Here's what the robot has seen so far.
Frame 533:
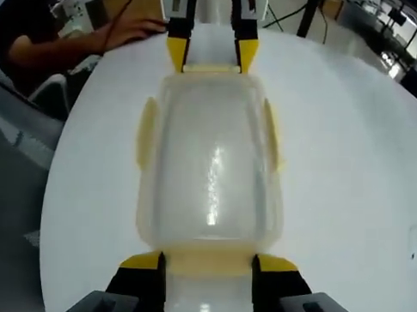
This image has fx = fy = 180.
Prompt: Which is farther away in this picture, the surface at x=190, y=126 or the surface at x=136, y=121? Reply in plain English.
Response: The more distant is the surface at x=136, y=121.

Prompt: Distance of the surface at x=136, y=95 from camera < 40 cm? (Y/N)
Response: Y.

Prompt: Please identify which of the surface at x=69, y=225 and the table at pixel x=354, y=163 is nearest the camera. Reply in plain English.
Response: The surface at x=69, y=225 sits closer.

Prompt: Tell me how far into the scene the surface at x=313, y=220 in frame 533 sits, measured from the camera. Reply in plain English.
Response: The camera is 15.8 cm from the surface at x=313, y=220 in frame 533.

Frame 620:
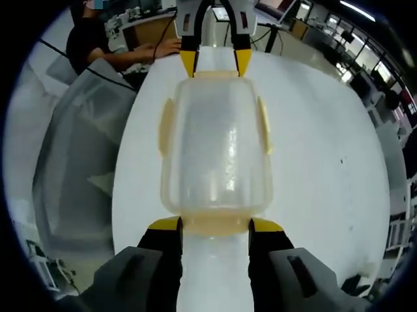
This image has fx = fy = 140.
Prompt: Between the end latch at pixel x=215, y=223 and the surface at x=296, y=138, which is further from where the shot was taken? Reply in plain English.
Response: The surface at x=296, y=138 is more distant.

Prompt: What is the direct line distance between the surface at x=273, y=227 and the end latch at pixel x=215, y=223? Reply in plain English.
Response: roughly 5.1 cm

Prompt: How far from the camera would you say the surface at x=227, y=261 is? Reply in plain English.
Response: Approximately 19.5 cm.

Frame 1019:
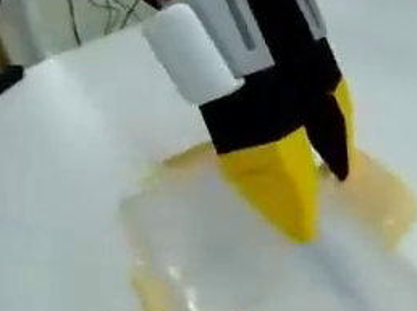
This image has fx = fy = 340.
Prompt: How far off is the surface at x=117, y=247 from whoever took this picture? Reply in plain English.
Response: 24.8 cm or so.

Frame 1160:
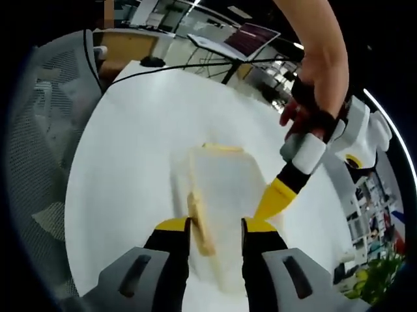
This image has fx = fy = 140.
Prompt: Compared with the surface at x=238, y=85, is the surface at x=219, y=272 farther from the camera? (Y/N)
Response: N.

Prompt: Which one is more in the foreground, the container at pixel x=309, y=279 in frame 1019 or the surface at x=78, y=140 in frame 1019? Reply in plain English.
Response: the container at pixel x=309, y=279 in frame 1019

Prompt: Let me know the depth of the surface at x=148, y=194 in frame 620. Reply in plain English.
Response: Estimated at 23.2 cm.

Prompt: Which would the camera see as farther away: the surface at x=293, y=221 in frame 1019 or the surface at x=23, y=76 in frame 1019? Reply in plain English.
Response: The surface at x=23, y=76 in frame 1019 is more distant.

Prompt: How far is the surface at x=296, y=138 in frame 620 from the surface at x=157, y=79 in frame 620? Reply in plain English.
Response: I'd say 41.4 cm.

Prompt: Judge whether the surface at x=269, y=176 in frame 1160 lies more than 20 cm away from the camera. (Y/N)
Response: Y.

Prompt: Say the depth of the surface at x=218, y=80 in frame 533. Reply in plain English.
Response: It's about 18.5 cm away.

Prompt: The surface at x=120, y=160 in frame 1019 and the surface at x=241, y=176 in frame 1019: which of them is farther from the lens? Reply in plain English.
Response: Farther: the surface at x=120, y=160 in frame 1019

